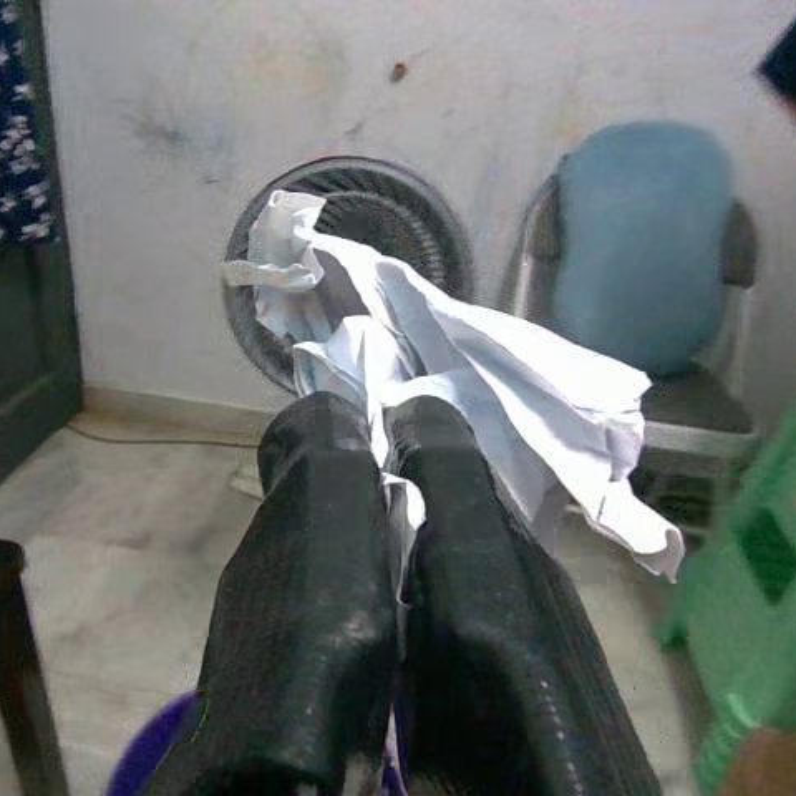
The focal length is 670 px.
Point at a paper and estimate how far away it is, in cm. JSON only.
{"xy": [378, 339], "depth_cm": 11.6}
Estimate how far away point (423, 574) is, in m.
0.062
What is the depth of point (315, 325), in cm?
12.8
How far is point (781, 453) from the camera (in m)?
0.933
